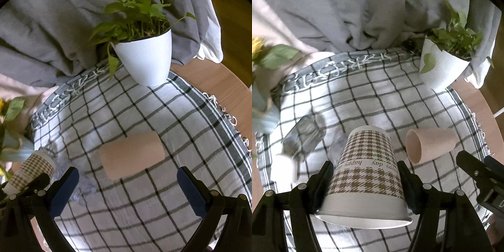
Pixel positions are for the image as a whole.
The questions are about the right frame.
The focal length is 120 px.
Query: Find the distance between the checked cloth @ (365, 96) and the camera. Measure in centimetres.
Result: 32.9
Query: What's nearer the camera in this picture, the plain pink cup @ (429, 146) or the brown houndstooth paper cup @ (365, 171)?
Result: brown houndstooth paper cup
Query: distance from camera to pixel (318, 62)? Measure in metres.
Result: 0.317
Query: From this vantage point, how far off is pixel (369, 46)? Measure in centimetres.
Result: 35.1
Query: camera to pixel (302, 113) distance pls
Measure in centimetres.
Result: 30.0
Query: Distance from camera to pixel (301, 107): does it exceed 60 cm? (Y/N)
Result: N
